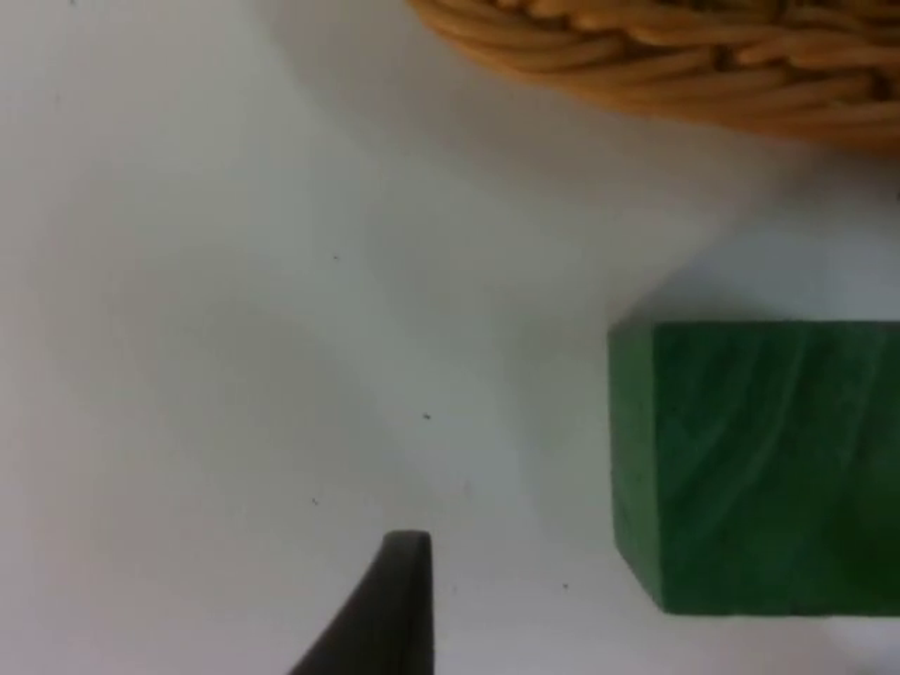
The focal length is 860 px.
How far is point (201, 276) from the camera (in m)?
0.200
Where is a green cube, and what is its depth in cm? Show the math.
Position in the image: (757, 429)
Opposite edges: (754, 322), (754, 613)
Size in pixels = 613 - 322 = 291 px
True size ~ 4.8 cm
Depth = focal length * true size / size in pixels = 860 * 4.8 / 291 = 14.2 cm
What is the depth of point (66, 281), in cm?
20.2
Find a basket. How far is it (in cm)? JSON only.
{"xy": [807, 71], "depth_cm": 12.9}
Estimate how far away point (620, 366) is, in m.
0.178
